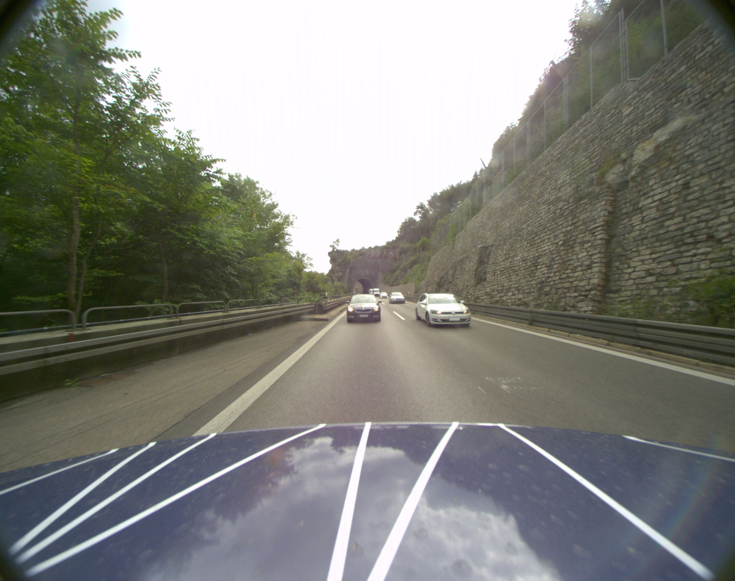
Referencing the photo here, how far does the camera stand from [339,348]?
7.74 m

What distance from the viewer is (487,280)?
51.9 ft

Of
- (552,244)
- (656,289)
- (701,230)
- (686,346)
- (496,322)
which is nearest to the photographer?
(686,346)

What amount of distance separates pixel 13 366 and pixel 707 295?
12.2 m

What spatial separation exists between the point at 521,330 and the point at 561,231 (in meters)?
4.27

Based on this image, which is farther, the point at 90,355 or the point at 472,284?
the point at 472,284

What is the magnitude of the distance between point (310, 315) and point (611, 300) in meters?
13.9

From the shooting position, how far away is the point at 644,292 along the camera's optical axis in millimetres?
7029

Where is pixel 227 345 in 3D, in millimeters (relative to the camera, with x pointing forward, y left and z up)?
(8520, 4658, -1708)

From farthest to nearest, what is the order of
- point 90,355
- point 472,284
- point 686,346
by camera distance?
point 472,284 > point 686,346 > point 90,355

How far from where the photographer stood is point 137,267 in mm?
11157

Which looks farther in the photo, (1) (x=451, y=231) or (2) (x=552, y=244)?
(1) (x=451, y=231)

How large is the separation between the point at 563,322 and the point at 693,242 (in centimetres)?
349

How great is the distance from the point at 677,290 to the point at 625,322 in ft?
4.61

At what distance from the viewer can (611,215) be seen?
8437 mm

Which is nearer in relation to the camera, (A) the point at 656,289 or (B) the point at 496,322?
(A) the point at 656,289

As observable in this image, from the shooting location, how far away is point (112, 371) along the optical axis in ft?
17.0

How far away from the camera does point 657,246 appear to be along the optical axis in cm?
693

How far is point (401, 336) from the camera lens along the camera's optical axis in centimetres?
950

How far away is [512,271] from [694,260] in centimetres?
723

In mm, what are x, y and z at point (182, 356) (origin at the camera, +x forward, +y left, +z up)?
(6872, 4958, -1678)

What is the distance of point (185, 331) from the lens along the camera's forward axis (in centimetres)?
670

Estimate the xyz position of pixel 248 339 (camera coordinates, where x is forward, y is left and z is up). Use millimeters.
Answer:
(9547, 4456, -1703)
